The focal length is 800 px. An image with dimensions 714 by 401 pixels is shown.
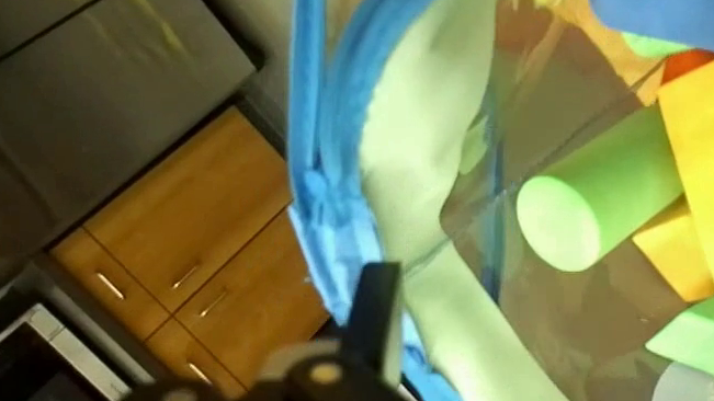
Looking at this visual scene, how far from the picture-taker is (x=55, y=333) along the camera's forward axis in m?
2.37

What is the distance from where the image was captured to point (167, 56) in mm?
2359

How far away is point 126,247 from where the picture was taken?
2366 mm

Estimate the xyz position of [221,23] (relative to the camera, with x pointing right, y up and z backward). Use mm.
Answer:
(-397, 531, -2503)

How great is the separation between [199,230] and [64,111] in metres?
0.51

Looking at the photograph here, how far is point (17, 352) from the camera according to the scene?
2.36 metres

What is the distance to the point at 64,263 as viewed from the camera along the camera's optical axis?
7.495 ft

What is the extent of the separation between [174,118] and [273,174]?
407mm

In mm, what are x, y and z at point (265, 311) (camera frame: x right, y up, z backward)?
(-269, -339, -2511)

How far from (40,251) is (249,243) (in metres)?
0.60

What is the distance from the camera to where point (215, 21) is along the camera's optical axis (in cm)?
245.3

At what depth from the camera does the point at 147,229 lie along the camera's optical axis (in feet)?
7.90

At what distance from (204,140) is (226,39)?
0.32m

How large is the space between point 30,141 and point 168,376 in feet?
2.39

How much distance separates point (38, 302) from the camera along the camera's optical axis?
237.2 cm

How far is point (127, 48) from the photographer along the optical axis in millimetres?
2304

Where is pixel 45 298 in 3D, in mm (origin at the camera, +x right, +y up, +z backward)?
(-836, -269, -2347)
